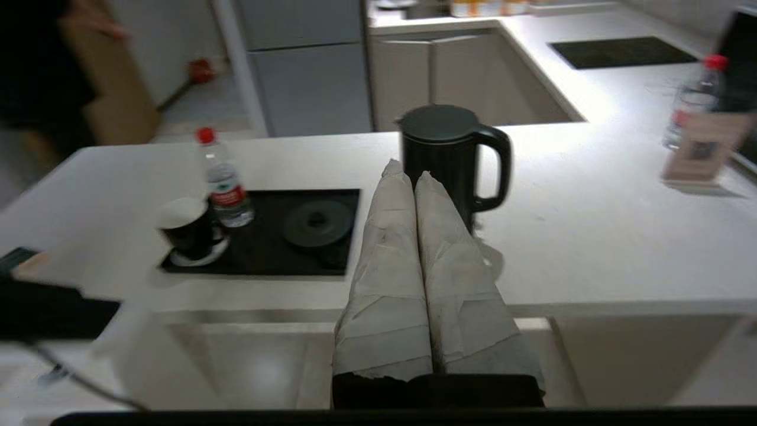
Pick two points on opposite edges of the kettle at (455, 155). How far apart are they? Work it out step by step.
Actual span ≈ 21.4 cm
Edge pixels: (405, 113), (506, 198)
Span in pixels = √((506 - 405)² + (198 - 113)²) = 132 px
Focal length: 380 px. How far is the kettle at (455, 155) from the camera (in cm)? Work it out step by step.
Distance from the camera = focal length · actual span / span in pixels = 380 · 21.4 / 132 = 61.6 cm
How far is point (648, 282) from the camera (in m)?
0.610
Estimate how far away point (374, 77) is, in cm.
210.8
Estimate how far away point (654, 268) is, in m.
0.629
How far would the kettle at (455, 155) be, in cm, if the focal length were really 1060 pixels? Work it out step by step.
Distance from the camera = focal length · actual span / span in pixels = 1060 · 21.4 / 132 = 171.8 cm
